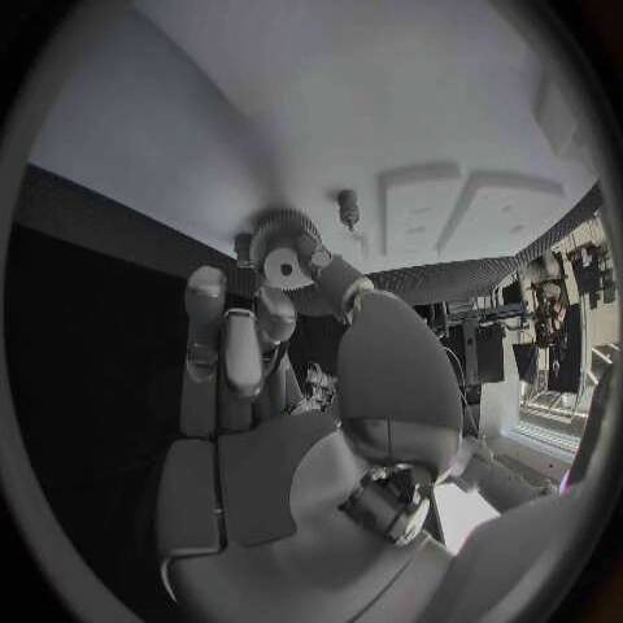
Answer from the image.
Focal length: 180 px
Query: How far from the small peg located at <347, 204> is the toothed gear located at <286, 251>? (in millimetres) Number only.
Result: 50
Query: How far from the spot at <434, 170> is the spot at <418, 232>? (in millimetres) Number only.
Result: 63
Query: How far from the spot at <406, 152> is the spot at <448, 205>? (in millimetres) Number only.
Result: 56
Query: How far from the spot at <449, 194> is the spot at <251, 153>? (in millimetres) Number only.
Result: 126
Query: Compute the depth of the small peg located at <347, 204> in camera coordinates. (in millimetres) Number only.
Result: 102
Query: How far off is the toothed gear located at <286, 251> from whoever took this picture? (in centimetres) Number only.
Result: 12.2
